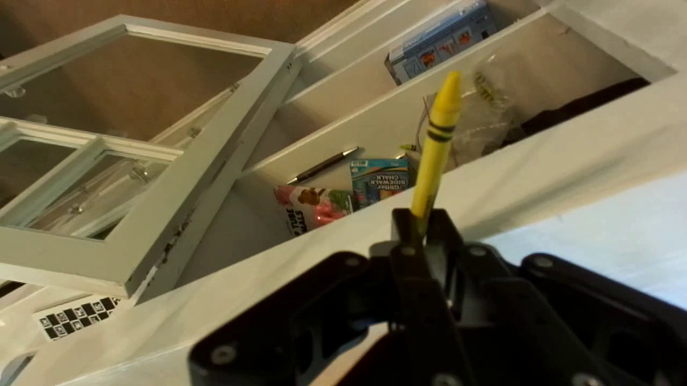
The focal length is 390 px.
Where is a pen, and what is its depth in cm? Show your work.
Pixel: (333, 160)
Edges: (289, 184), (358, 146)
Size in pixels = sqrt((358 - 289)^2 + (184 - 146)^2) = 79 px
Actual size: about 13.1 cm
Distance = focal length * actual size / size in pixels = 390 * 13.1 / 79 = 64.7 cm
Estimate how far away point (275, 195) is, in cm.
66.6
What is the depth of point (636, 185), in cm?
15.7
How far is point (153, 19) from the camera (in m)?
1.18
